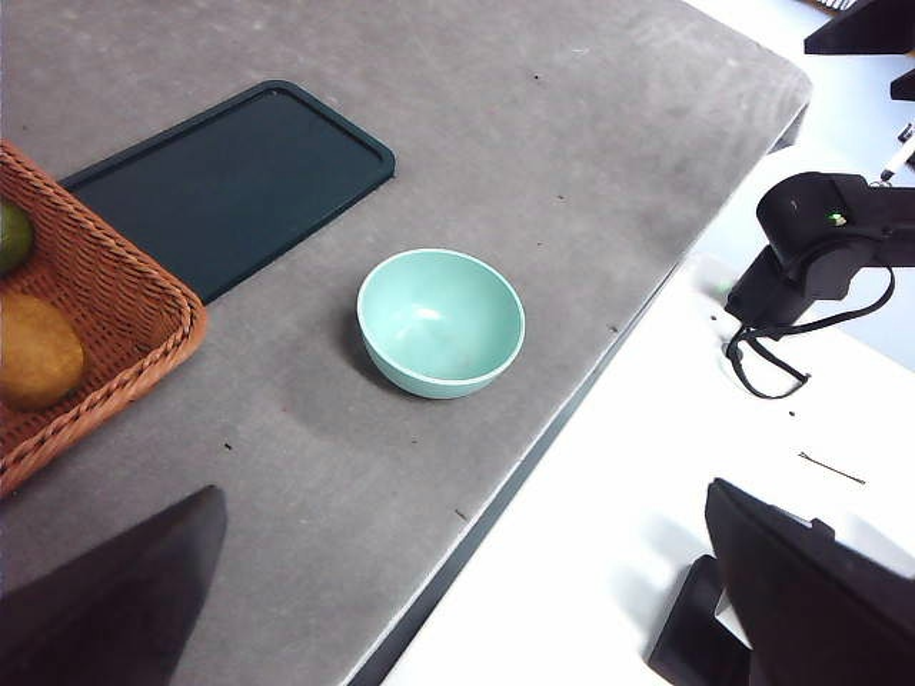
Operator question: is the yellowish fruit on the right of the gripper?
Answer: no
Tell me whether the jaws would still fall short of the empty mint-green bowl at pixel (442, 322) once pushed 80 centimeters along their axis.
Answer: no
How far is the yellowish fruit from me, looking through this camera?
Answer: around 37.6 centimeters
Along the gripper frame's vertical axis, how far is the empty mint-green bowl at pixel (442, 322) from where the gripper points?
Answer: down 9.4 centimeters
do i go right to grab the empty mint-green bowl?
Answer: no
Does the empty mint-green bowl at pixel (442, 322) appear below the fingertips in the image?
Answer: no
